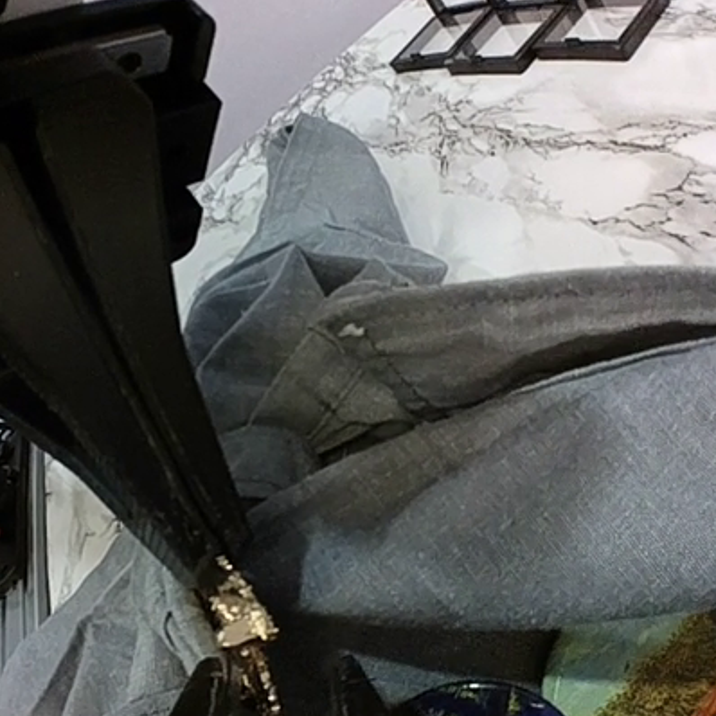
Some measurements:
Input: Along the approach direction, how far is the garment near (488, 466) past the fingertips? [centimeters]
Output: Approximately 1.7 cm
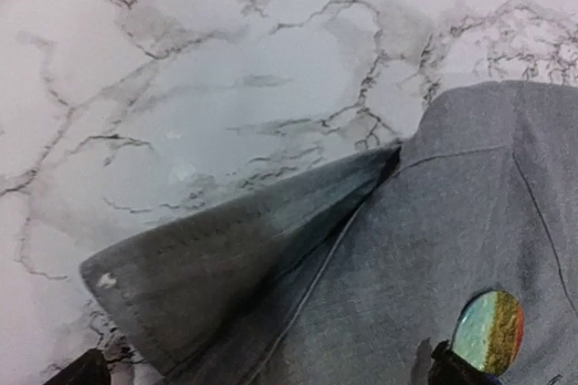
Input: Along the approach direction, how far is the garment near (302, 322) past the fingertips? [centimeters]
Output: Approximately 3.5 cm
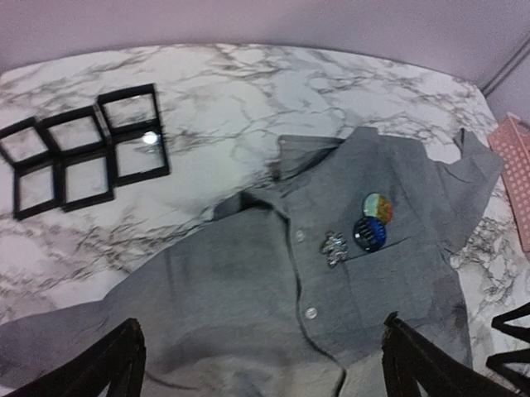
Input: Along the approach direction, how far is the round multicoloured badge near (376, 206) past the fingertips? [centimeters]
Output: Approximately 24.2 cm
